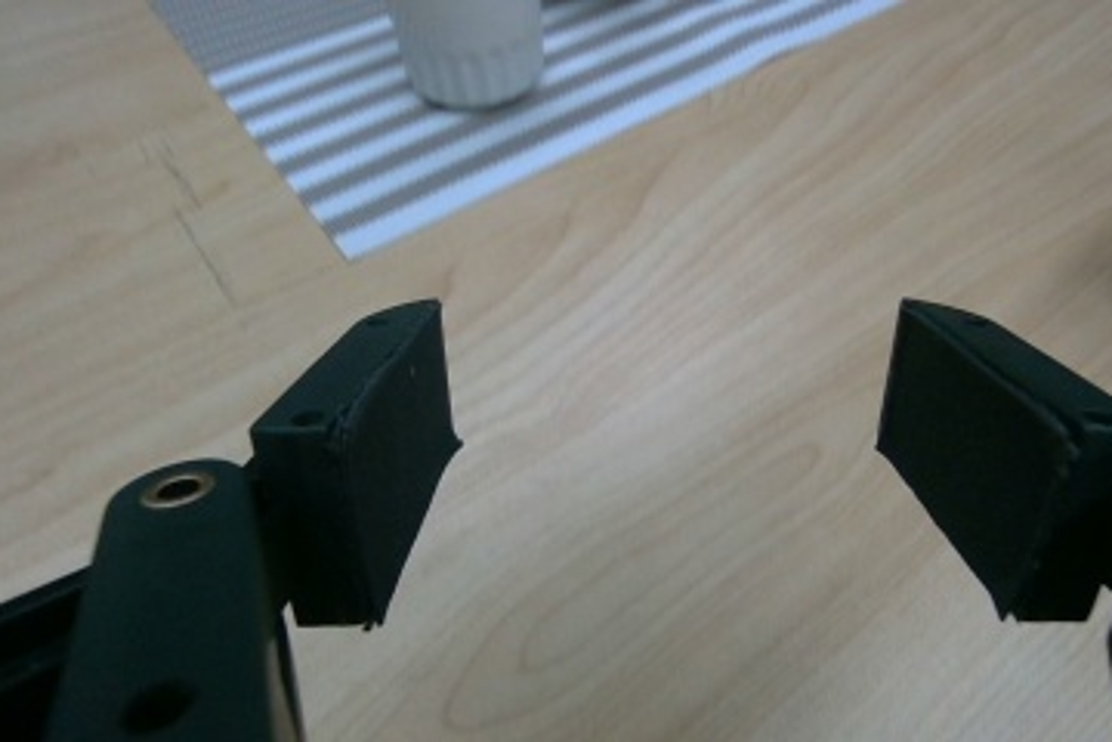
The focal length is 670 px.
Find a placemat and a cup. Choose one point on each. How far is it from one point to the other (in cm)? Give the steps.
Placemat: at (387, 162), depth ≈ 27.6 cm
Cup: at (471, 38), depth ≈ 26.8 cm
Difference in the image plane ≈ 6.0 cm
Depth difference = 27.6 - 26.8 = 0.8 cm
Total distance = sqrt(difference in the image plane^2 + depth difference^2) = sqrt(6.0^2 + 0.8^2) = 6.1 cm
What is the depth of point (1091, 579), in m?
0.077
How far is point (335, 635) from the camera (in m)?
0.169
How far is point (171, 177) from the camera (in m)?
0.269
